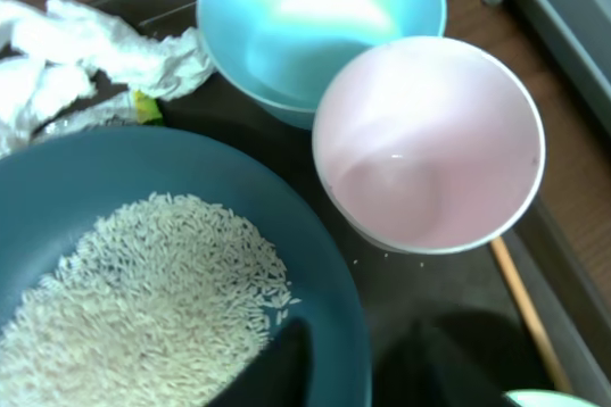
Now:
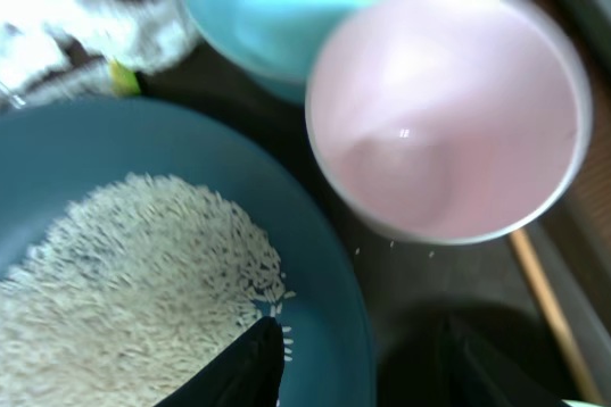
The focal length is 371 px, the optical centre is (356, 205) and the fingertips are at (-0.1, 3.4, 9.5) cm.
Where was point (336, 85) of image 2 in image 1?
[339, 119]
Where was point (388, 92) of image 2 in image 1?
[382, 123]
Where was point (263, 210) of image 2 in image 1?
[270, 225]
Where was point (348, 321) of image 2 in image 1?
[347, 322]
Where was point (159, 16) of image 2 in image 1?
[181, 52]
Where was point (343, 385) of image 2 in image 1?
[343, 380]
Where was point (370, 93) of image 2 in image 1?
[367, 123]
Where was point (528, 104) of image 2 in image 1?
[498, 136]
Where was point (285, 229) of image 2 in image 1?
[290, 241]
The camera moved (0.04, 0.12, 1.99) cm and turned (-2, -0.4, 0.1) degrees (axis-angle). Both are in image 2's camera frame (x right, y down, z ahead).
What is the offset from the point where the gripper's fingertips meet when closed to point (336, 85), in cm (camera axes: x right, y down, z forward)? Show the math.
Same point in image 1: (339, 119)
Lens distortion: small
Corrected for the turn = (339, 119) rotated by (2, 0.4, -0.1) degrees = (341, 105)
Parallax in y = 105 - 85 = 20 px
Pixels from centre = 105 - 205 = -100 px
Depth = (focal length · move down - pixels from centre · move ahead) / parallax = (371 · 0.12 - (-100) · 1.99) / 20 = (44.52 - (-199)) / 20 = 243.52 / 20 = 12.2 cm
Right of the camera = (x - centre x) · depth / focal length = (336 - 356) · 12.2 / 371 = -0.7 cm
Down from the camera = (y - centre y) · depth / focal length = (85 - 205) · 12.2 / 371 = -3.9 cm
Offset = (right, down, depth) - fingertips = (-0.7, -3.9, 12.2) - (-0.1, 3.4, 9.5) = (-0.6, -7.3, 2.7) cm
If I closed now, would that point be between the fingertips? no
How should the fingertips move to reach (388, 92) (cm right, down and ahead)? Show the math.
Same point in image 1: (382, 123)
Lens distortion: small
Corrected for the turn = (382, 123) rotated by (2, 0.4, -0.1) degrees = (385, 109)
Parallax in y = 109 - 92 = 17 px
Pixels from centre = 109 - 205 = -96 px
Depth = (focal length · move down - pixels from centre · move ahead) / parallax = (371 · 0.12 - (-96) · 1.99) / 17 = (44.52 - (-191.04)) / 17 = 235.56 / 17 = 13.9 cm
Right of the camera = (x - centre x) · depth / focal length = (388 - 356) · 13.9 / 371 = 1.2 cm
Down from the camera = (y - centre y) · depth / focal length = (92 - 205) · 13.9 / 371 = -4.2 cm
Offset = (right, down, depth) - fingertips = (1.2, -4.2, 13.9) - (-0.1, 3.4, 9.5) = (1.3, -7.6, 4.4) cm
If I closed now, would that point be between the fingertips? no
